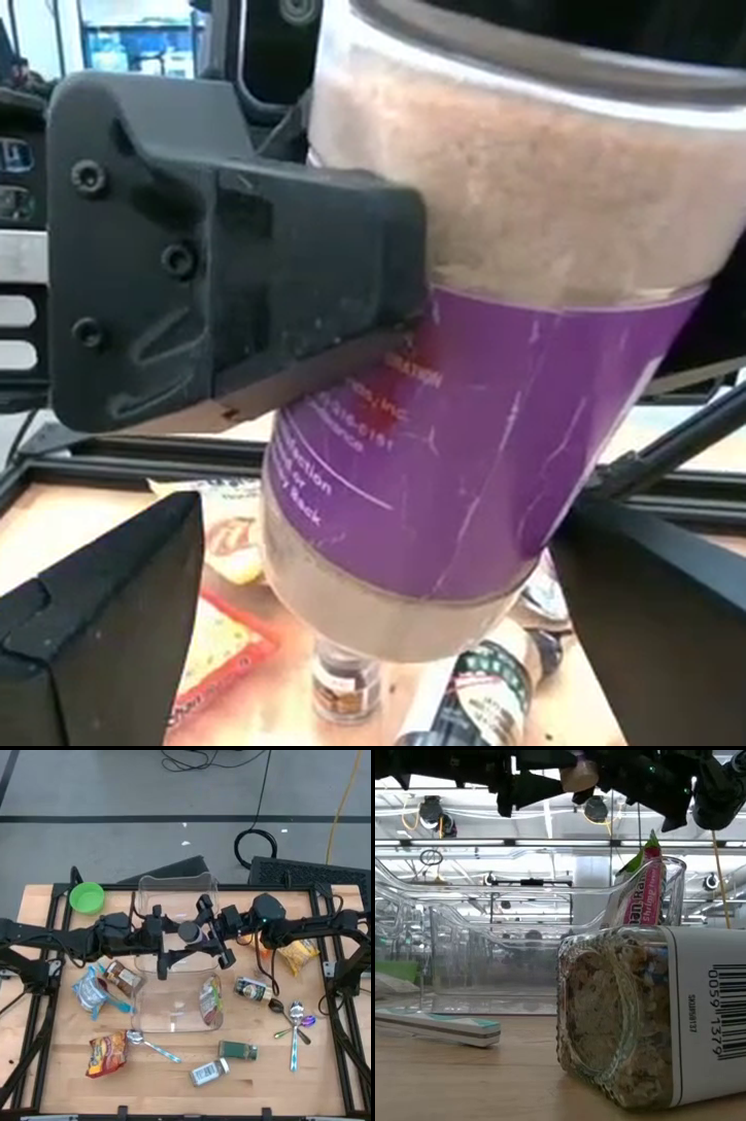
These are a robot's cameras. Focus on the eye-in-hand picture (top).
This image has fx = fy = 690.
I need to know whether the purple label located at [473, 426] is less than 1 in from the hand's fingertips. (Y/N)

N

